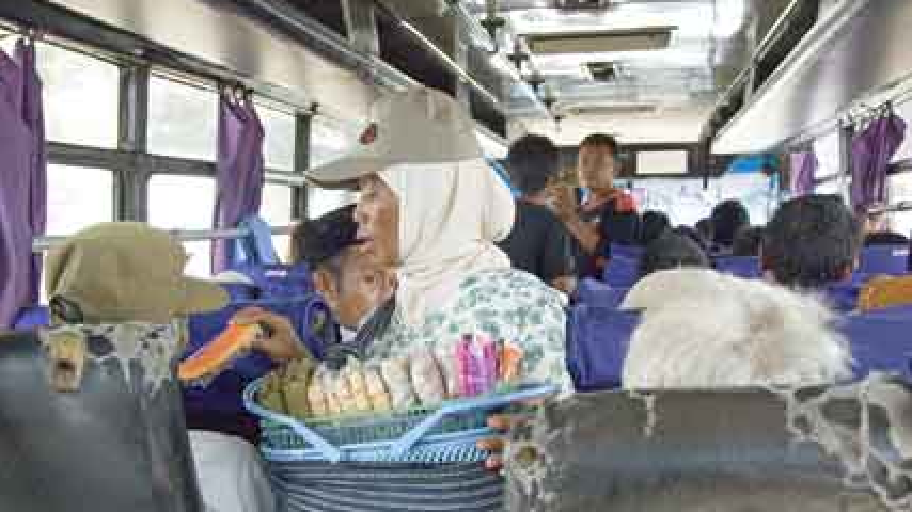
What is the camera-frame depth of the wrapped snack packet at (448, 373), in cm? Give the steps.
Opposite edges: (444, 342), (448, 399)
Real span across the view ≈ 5.6 cm
Apparent span = √((448 − 444)² + (399 − 342)²) = 57 px
Focal length ≈ 1050 px
Depth = focal length × real span / apparent span = 1050 × 5.6 / 57 = 103.2 cm
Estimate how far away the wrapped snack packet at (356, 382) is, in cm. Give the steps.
Opposite edges: (352, 359), (360, 412)
Real span across the view ≈ 5.5 cm
Apparent span = √((360 − 352)² + (412 − 359)²) = 54 px
Depth = focal length × real span / apparent span = 1050 × 5.5 / 54 = 106.9 cm
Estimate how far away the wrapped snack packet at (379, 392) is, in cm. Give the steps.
Opposite edges: (368, 366), (383, 412)
Real span across the view ≈ 4.9 cm
Apparent span = √((383 − 368)² + (412 − 366)²) = 48 px
Depth = focal length × real span / apparent span = 1050 × 4.9 / 48 = 107.2 cm
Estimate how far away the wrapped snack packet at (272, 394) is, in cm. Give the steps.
Opposite edges: (275, 370), (281, 413)
Real span across the view ≈ 4.7 cm
Apparent span = √((281 − 275)² + (413 − 370)²) = 43 px
Depth = focal length × real span / apparent span = 1050 × 4.7 / 43 = 114.8 cm
